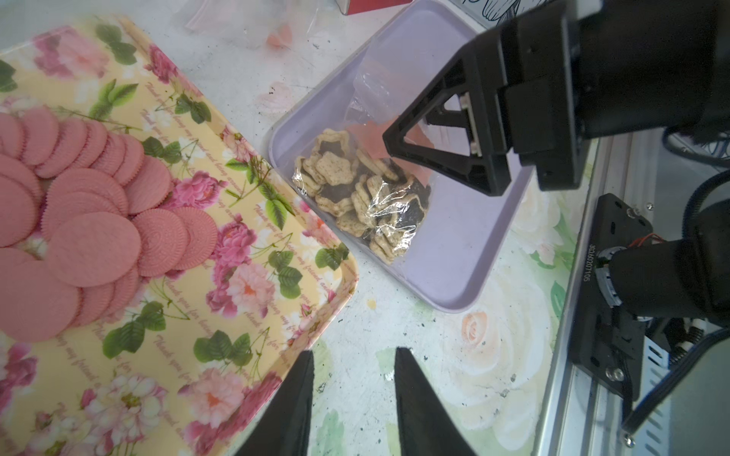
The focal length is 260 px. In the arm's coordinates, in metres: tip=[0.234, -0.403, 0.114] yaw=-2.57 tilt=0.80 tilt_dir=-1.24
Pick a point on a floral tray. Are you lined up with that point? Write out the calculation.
Floral tray: pixel (158, 380)
Where the gripper would land if lowered vertically: (324, 335)
Offset right in the image ≈ -0.104 m
Offset up in the image ≈ -0.022 m
Image right, in the arm's axes = (cos(yaw), sin(yaw)) = (cos(-2.57), sin(-2.57)) = (-0.841, -0.541)
Image up, in the arm's axes = (-sin(yaw), cos(yaw)) = (0.541, -0.841)
Move = offset right * image right + offset up * image up = -0.104 * (-0.841, -0.541) + (-0.022) * (0.541, -0.841) = (0.076, 0.075) m
New position = tip + move = (0.234, -0.403) + (0.076, 0.075) = (0.310, -0.328) m
Length of the move = sqrt(0.076^2 + 0.075^2) = 0.107 m
Lined up (within 0.02 m)? 0.107 >= 0.02, so no
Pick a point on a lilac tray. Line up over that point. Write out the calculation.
Lilac tray: pixel (445, 266)
Where the gripper would land if lowered vertically: (324, 335)
Offset right in the image ≈ 0.108 m
Offset up in the image ≈ 0.051 m
Image right, in the arm's axes = (cos(yaw), sin(yaw)) = (cos(-2.57), sin(-2.57)) = (-0.841, -0.541)
Image up, in the arm's axes = (-sin(yaw), cos(yaw)) = (0.541, -0.841)
Move = offset right * image right + offset up * image up = 0.108 * (-0.841, -0.541) + 0.051 * (0.541, -0.841) = (-0.063, -0.101) m
New position = tip + move = (0.234, -0.403) + (-0.063, -0.101) = (0.171, -0.504) m
Length of the move = sqrt((-0.063)^2 + (-0.101)^2) = 0.119 m
Lined up before the move (within 0.02 m)? 0.119 >= 0.02, so no
